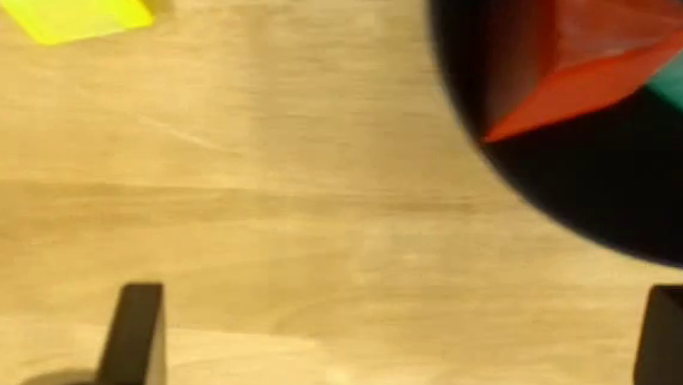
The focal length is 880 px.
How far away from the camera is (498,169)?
24.8 centimetres

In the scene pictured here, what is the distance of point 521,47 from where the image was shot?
234mm

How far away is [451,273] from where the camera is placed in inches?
13.80

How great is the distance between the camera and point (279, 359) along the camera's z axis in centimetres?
38.7

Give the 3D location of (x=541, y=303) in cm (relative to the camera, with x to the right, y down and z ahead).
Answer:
(7.8, 4.4, 35.4)

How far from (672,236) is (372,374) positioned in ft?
0.556

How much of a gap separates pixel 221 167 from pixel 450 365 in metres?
0.132

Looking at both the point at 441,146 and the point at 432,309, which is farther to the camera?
the point at 432,309

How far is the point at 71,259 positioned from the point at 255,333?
0.086 meters

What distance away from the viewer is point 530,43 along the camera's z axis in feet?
0.751

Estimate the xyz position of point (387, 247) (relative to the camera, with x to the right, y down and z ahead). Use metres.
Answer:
(0.017, 0.022, 0.346)

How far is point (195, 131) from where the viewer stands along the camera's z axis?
32.4cm

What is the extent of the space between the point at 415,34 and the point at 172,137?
0.320 feet

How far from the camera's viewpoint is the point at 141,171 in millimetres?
337

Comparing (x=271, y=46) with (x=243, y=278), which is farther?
(x=243, y=278)

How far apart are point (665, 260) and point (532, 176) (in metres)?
0.042

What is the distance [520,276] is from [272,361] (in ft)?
0.380

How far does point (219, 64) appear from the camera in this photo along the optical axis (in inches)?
12.13

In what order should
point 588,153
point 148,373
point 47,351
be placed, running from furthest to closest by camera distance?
point 47,351 > point 588,153 > point 148,373

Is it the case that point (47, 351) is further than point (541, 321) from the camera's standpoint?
Yes

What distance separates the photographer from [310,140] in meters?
0.322

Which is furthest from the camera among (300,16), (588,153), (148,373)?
(300,16)

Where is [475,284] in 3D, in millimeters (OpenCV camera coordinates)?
(52, 36, 352)
